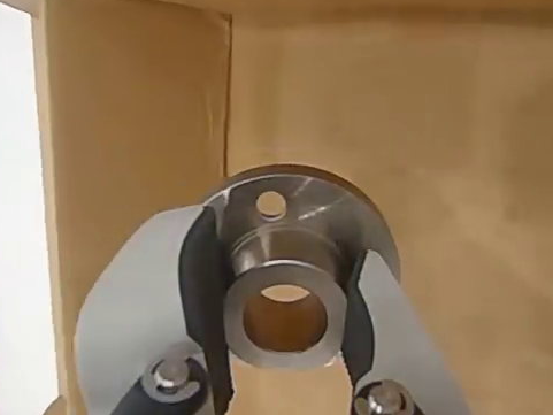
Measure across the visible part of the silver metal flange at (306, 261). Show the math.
True span: about 4.5 cm
Endpoints: (292, 166), (322, 365)
Span in the image = sqrt((322 - 292)^2 + (365 - 166)^2) = 201 px
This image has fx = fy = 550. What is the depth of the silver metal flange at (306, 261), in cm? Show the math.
Distance from the camera = focal length * true span / span in the image = 550 * 4.5 / 201 = 12.3 cm
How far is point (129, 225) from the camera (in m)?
0.196
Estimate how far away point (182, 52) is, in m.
0.185
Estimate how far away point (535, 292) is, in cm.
15.3
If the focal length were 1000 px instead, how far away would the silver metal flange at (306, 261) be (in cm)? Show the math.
Distance from the camera = focal length * true span / span in the image = 1000 * 4.5 / 201 = 22.4 cm
